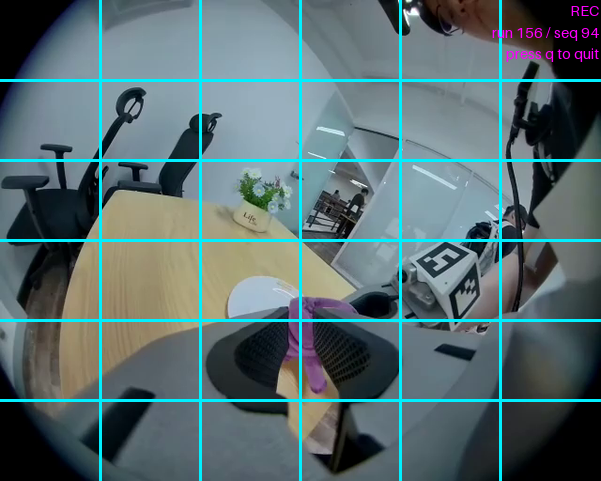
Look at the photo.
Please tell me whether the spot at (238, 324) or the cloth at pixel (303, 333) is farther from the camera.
The cloth at pixel (303, 333)
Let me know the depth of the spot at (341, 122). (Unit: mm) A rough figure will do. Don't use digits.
One thousand eight hundred forty-nine millimetres
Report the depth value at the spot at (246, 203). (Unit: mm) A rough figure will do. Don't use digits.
Four hundred seventeen millimetres
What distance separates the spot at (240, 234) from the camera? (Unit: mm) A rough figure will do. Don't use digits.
Three hundred ninety millimetres
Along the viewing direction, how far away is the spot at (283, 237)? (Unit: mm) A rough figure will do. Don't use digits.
Five hundred twenty-nine millimetres
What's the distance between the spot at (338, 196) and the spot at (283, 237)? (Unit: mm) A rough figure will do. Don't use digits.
Three thousand six hundred thirty-two millimetres
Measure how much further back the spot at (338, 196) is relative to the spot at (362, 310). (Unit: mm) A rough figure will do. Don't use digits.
Three thousand six hundred thirteen millimetres
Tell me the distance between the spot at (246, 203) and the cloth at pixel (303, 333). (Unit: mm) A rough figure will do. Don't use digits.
Three hundred ninety millimetres
